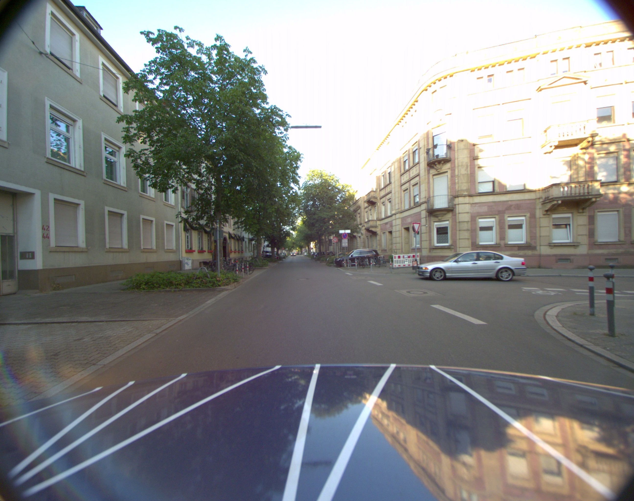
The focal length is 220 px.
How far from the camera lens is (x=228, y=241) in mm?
31426

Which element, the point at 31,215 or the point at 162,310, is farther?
the point at 31,215

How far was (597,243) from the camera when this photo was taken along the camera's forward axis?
1378 cm

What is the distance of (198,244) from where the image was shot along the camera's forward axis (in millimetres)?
22095

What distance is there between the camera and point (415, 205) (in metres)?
19.6

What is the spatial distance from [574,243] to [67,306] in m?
25.0

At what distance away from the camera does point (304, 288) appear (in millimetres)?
9879

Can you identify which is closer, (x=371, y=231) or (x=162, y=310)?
(x=162, y=310)

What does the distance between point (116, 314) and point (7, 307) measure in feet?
12.9

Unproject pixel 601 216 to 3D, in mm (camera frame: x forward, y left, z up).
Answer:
(13744, -17472, 2257)

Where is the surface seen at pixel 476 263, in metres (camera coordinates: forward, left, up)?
(10.29, -7.32, -0.50)

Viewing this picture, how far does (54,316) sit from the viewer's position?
6041mm

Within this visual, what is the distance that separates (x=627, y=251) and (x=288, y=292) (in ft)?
65.8

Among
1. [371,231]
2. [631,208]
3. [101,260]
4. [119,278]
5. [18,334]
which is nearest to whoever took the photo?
[18,334]

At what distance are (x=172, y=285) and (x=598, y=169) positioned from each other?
2455 cm

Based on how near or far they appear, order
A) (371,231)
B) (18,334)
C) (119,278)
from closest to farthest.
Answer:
(18,334) < (119,278) < (371,231)

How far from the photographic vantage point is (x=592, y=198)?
41.9 feet

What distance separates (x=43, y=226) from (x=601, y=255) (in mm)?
28143

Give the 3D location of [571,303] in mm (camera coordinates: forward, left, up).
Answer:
(6707, -7640, -1522)

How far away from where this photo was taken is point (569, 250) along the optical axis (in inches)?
550

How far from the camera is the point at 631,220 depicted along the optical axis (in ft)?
43.3

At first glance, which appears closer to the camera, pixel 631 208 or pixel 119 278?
pixel 119 278

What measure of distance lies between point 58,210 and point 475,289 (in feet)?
56.4
